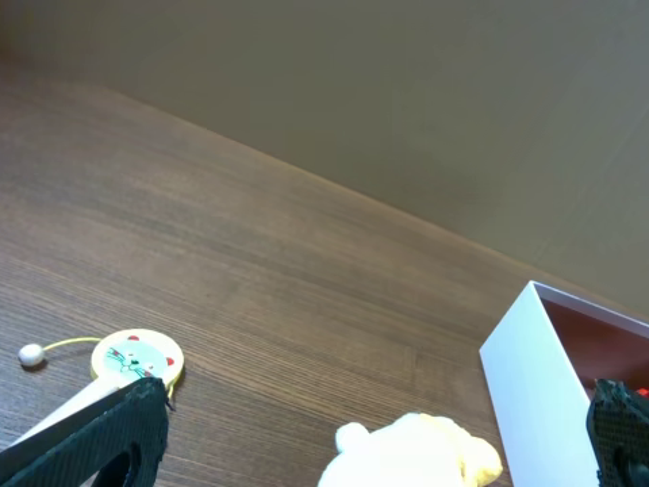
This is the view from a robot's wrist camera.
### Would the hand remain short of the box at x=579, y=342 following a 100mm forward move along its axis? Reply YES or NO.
YES

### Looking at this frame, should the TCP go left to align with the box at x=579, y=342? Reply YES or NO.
NO

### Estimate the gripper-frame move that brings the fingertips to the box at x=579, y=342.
right by 186mm; down by 193mm; forward by 260mm

